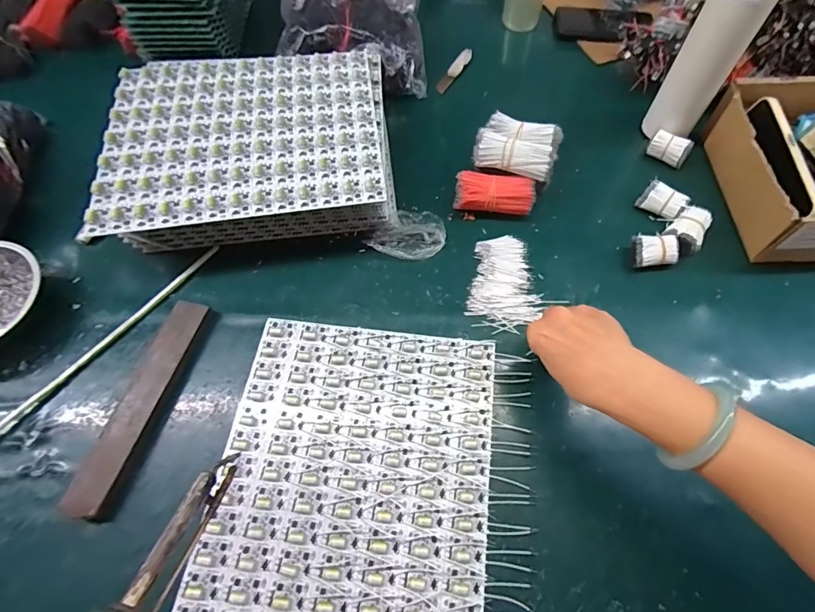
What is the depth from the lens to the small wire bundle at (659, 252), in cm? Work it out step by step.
Edge pixels: (633, 252), (679, 252)
Physical size across the line of sight ≈ 5.3 cm
Size in the image = 679 - 633 = 46 px
Focal length ≈ 420 px
Distance from the camera = focal length * physical size / size in the image = 420 * 5.3 / 46 = 48.4 cm
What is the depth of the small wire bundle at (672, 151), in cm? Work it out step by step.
Edge pixels: (650, 139), (687, 157)
Physical size across the line of sight ≈ 5.4 cm
Size in the image = sqrt((687 - 650)^2 + (157 - 139)^2) = 41 px
Distance from the camera = focal length * physical size / size in the image = 420 * 5.4 / 41 = 55.3 cm
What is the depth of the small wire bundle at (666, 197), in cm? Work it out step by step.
Edge pixels: (649, 183), (689, 205)
Physical size across the line of sight ≈ 5.6 cm
Size in the image = sqrt((689 - 649)^2 + (205 - 183)^2) = 46 px
Distance from the camera = focal length * physical size / size in the image = 420 * 5.6 / 46 = 51.1 cm
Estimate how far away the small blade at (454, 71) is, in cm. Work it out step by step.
Edge pixels: (471, 49), (437, 92)
Physical size across the line of sight ≈ 8.1 cm
Size in the image = sqrt((471 - 437)^2 + (92 - 49)^2) = 55 px
Distance from the camera = focal length * physical size / size in the image = 420 * 8.1 / 55 = 61.9 cm
